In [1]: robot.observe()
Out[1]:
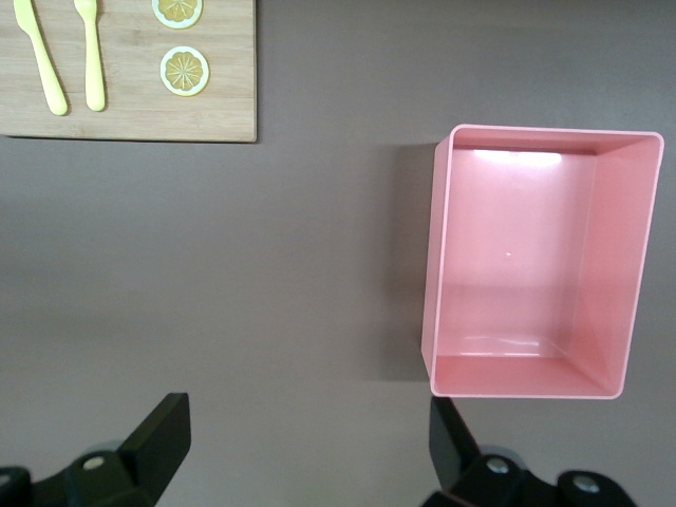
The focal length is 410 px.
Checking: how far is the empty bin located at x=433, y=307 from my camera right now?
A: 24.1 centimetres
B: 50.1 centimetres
B
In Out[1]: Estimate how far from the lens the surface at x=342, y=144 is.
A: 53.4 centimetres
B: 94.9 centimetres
A
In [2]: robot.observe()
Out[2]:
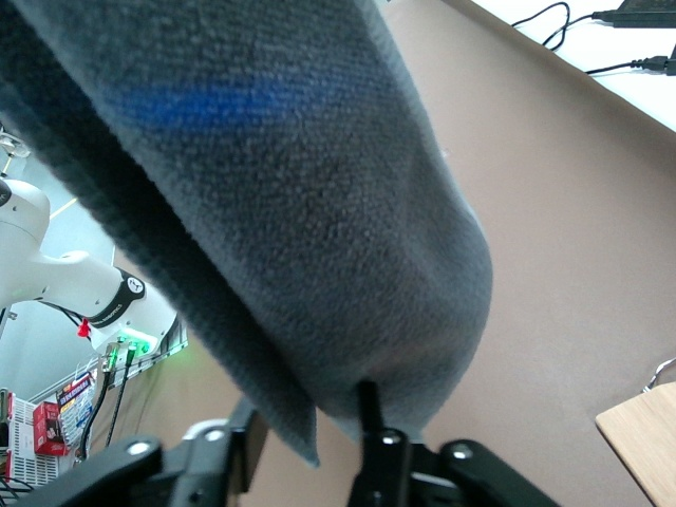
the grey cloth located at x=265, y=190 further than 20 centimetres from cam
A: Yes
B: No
B
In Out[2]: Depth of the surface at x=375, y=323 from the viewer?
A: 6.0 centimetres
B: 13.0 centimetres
B
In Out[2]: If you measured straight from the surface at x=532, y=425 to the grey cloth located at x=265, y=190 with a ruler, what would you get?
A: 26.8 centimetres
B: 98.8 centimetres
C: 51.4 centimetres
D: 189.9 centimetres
C
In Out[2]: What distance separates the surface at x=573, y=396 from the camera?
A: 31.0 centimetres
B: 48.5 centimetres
B
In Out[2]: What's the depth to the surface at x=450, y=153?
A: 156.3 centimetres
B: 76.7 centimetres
B
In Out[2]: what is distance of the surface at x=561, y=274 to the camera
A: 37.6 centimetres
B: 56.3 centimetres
B
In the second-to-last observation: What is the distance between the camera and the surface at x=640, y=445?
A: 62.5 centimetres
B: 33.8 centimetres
A
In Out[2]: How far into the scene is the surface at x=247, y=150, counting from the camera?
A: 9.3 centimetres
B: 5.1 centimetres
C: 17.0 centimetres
A
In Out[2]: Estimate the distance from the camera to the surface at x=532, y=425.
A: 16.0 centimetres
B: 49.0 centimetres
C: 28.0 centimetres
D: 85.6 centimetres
B
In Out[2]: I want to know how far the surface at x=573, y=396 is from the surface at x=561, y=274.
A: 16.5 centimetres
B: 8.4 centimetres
A
